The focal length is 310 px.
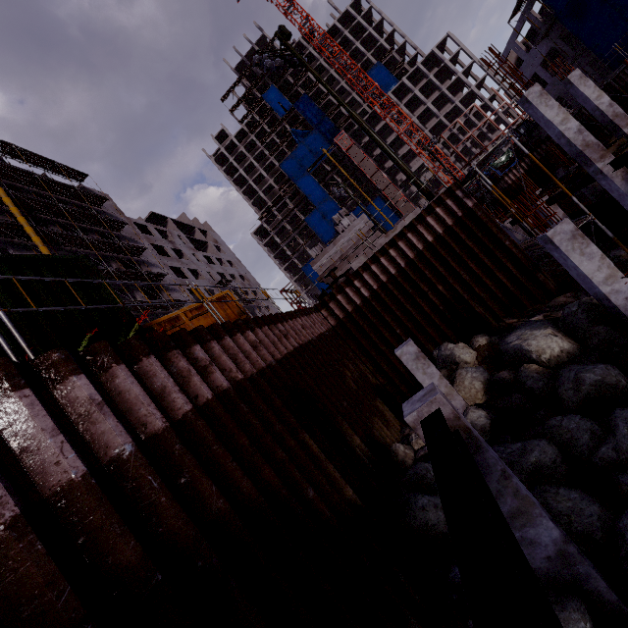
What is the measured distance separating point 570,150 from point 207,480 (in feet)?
55.0

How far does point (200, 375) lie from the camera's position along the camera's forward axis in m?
4.88

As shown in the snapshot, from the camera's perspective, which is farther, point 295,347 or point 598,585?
point 295,347

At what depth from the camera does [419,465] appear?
731cm

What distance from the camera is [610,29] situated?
26.4 meters

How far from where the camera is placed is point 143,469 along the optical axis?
3002mm

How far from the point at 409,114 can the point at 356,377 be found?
75644 millimetres

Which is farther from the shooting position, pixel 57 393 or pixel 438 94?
pixel 438 94

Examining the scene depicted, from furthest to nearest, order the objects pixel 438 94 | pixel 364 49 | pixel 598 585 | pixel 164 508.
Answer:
pixel 364 49 → pixel 438 94 → pixel 598 585 → pixel 164 508

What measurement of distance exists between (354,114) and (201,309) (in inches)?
467

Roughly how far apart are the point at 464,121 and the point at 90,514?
275 ft

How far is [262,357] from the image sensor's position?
684cm

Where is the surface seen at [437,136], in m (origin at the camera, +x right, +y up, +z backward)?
(27.97, 40.22, -71.31)

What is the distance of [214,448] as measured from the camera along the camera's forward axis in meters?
3.90

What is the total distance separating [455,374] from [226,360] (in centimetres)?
831

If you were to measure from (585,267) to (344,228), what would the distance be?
1120 centimetres

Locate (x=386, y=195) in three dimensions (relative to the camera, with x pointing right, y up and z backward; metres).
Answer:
(15.59, 25.56, -67.88)

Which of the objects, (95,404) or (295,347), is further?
(295,347)

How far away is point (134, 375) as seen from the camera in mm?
3887

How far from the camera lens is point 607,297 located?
7980 millimetres

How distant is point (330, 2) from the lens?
78.4 meters

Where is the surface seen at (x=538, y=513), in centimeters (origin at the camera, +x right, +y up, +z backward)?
(290, -258, -406)

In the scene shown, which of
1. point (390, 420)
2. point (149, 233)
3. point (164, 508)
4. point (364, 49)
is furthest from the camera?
point (364, 49)
